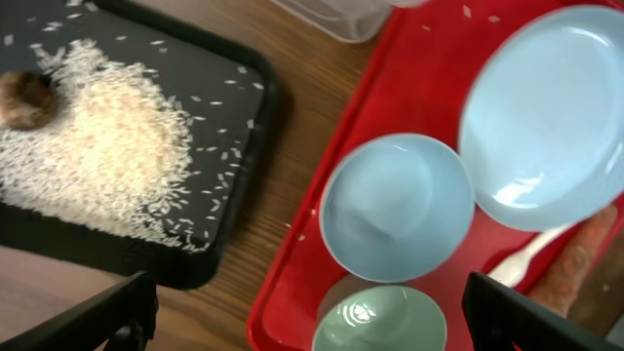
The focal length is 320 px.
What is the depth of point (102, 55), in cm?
22.6
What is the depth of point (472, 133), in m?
0.273
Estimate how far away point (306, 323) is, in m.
0.311
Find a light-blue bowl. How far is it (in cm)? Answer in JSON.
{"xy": [397, 205], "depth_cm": 28.5}
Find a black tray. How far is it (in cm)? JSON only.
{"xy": [35, 233], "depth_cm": 24.2}
